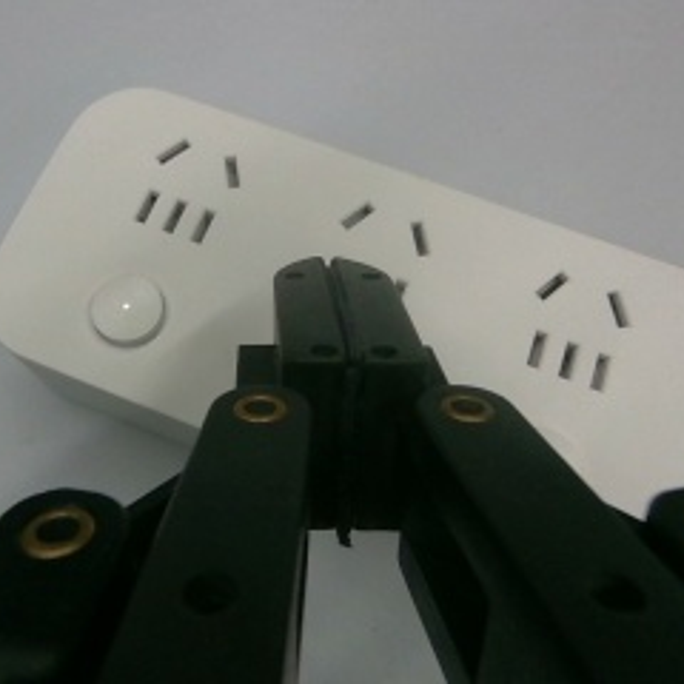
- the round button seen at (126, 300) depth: 12.4cm
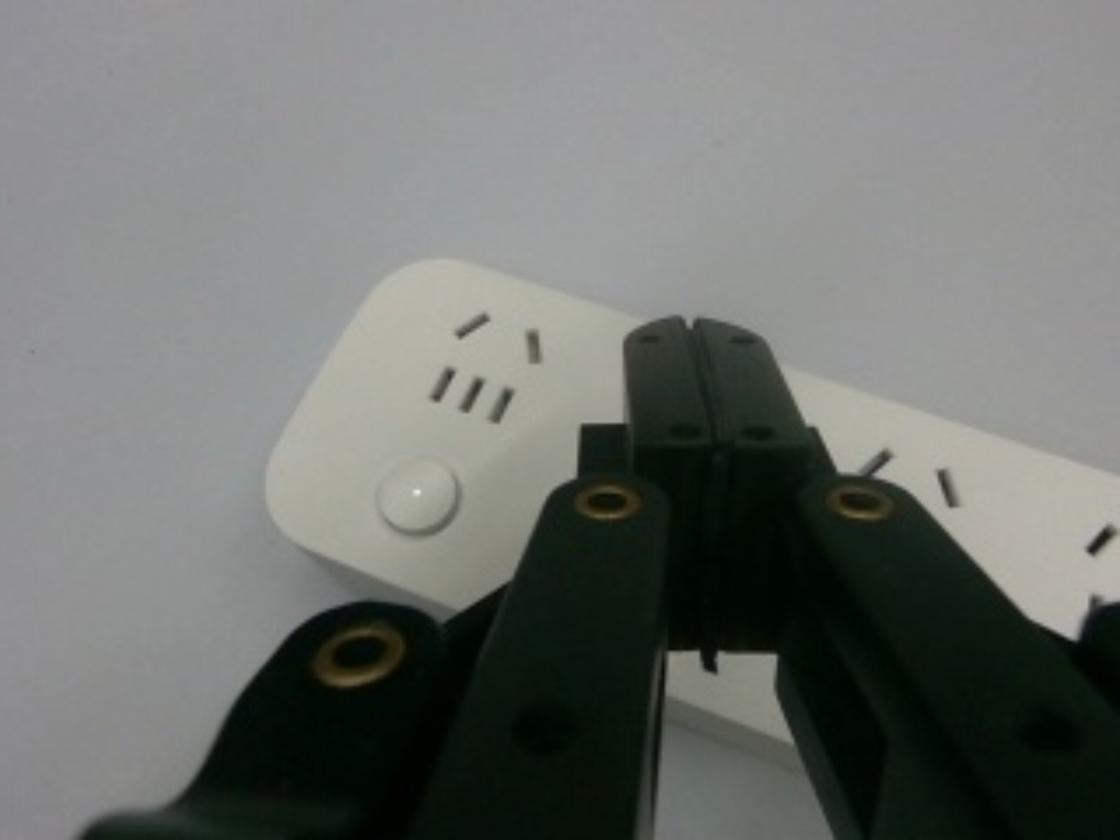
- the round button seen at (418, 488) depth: 14.1cm
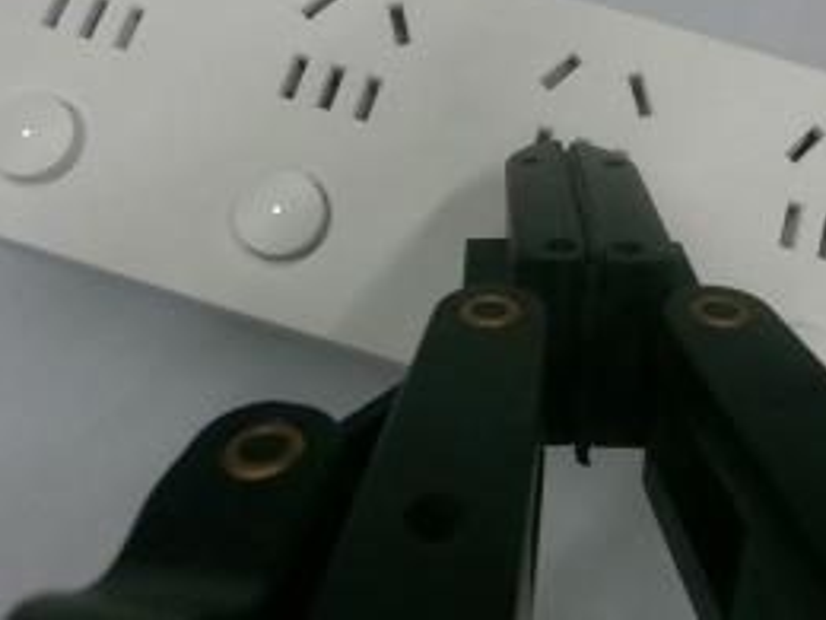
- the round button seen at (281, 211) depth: 10.8cm
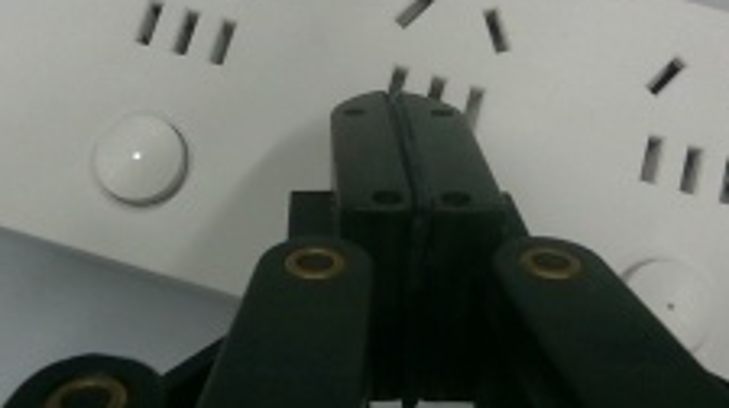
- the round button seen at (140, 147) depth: 11.3cm
